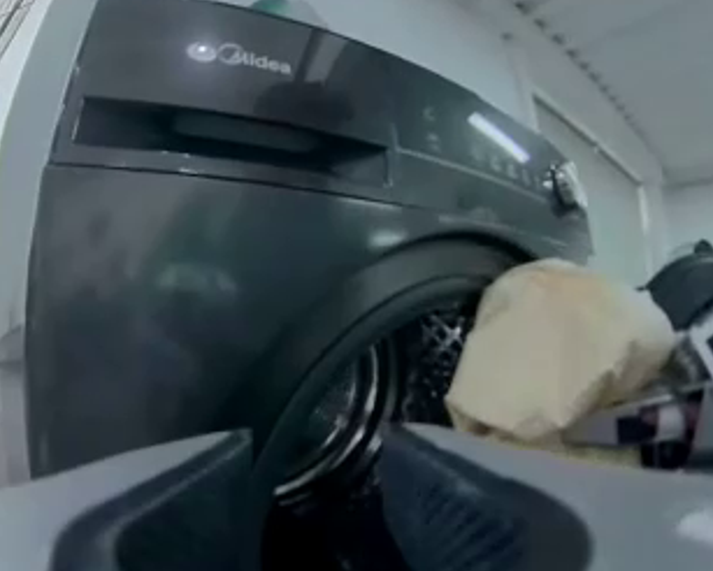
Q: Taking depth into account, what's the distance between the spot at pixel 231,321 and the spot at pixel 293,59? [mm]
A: ~174 mm
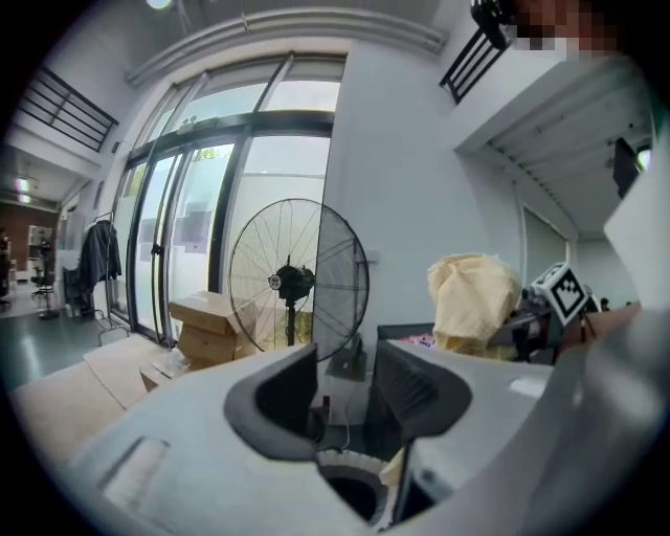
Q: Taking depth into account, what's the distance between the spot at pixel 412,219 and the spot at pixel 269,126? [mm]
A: ~1737 mm
